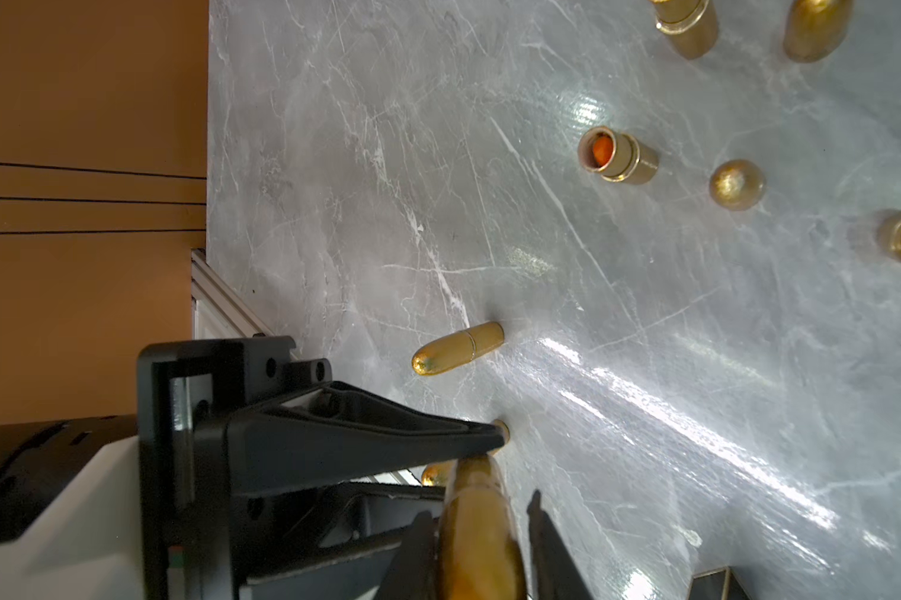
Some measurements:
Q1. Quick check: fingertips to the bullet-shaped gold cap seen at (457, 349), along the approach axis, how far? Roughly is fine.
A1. 0.14 m ahead.

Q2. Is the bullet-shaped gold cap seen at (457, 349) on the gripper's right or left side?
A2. My answer: left.

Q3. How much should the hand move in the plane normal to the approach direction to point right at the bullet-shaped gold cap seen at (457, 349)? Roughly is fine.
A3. The gripper should go 0.02 m to the left and 0.04 m down.

